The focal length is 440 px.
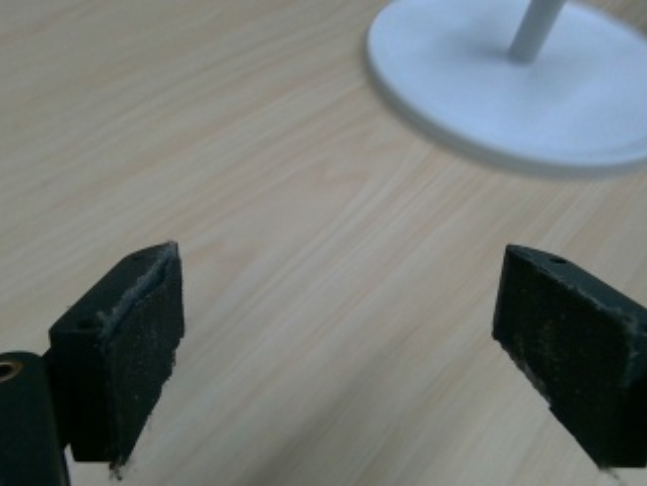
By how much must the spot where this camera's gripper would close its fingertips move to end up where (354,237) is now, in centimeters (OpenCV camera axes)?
(1.1, -1.0, 10.0)

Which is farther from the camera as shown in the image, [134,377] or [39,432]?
[134,377]

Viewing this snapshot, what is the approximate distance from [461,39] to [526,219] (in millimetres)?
154

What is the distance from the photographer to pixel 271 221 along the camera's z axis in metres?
0.216

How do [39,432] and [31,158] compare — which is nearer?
[39,432]

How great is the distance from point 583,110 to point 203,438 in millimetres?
279

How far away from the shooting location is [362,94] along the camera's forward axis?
0.924 feet

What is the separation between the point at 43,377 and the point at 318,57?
0.932ft

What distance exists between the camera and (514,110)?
269 millimetres

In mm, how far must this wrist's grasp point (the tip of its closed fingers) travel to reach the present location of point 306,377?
74

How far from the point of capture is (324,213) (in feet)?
0.726

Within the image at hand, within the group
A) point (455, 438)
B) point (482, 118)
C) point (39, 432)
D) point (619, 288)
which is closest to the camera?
point (39, 432)

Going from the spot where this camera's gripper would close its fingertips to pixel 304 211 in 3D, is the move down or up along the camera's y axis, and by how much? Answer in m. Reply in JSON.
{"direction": "up", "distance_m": 0.023}

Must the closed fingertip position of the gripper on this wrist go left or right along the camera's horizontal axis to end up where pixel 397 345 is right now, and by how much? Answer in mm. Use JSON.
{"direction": "right", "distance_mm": 26}

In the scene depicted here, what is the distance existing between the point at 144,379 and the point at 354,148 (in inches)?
7.79

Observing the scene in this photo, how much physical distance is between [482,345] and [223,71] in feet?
0.739

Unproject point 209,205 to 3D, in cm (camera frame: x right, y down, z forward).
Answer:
(-5.8, -1.9, 21.8)

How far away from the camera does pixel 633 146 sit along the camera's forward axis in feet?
0.844

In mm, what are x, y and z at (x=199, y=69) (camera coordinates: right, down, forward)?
(-82, -114, 284)

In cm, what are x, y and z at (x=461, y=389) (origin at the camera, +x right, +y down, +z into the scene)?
(5.4, 5.8, 17.5)

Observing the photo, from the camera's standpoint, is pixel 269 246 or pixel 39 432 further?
pixel 269 246

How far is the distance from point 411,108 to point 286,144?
3.06 inches

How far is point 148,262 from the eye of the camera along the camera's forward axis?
83 mm

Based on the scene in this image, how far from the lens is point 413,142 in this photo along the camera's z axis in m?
0.258

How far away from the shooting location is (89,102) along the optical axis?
25.7cm

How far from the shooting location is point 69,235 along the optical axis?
0.657 feet

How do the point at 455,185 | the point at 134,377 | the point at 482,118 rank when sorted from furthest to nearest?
1. the point at 482,118
2. the point at 455,185
3. the point at 134,377
